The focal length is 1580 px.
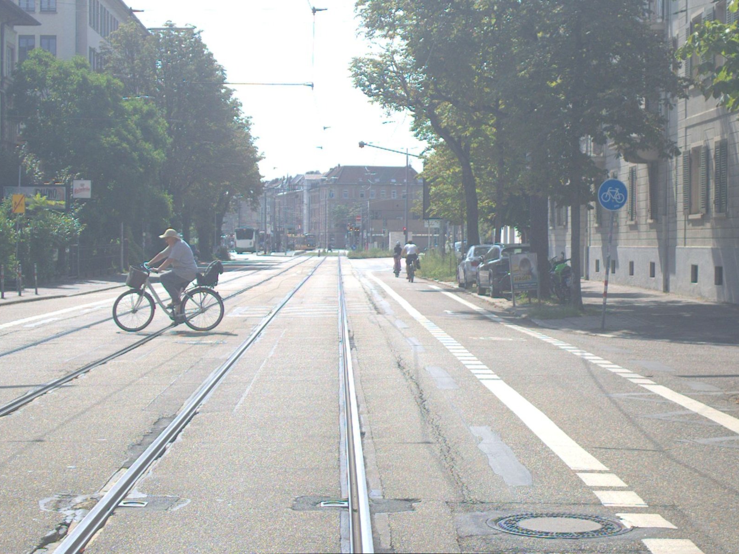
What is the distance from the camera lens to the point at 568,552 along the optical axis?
7.93 metres

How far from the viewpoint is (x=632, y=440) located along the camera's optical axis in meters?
12.4

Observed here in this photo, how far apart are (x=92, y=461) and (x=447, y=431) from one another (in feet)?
10.3

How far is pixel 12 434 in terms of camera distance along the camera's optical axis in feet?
40.6

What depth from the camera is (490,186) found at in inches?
2306

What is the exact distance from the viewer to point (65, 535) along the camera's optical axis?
823cm

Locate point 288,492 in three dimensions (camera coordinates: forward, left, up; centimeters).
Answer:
(955, 49, -129)

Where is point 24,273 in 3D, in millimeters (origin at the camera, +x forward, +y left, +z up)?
(51514, 11210, 95)

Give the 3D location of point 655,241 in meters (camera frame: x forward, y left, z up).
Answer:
(48.52, -8.78, 1.07)

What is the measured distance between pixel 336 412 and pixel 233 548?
20.1ft

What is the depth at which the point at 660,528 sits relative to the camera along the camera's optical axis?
860 cm

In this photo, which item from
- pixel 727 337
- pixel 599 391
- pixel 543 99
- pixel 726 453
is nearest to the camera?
pixel 726 453

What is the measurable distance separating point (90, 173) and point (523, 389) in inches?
2270

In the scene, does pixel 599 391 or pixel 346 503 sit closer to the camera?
pixel 346 503

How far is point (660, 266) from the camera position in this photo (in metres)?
47.5

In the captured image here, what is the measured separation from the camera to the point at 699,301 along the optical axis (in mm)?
37850

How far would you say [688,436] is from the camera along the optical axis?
1292cm

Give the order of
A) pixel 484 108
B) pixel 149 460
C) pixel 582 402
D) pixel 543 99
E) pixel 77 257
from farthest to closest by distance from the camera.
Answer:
pixel 77 257 > pixel 484 108 > pixel 543 99 > pixel 582 402 > pixel 149 460

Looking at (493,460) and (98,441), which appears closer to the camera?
(493,460)

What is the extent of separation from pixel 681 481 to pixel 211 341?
45.9 ft

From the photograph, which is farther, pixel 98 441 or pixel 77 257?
pixel 77 257

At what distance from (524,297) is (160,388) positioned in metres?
25.3

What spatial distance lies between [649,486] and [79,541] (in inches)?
146
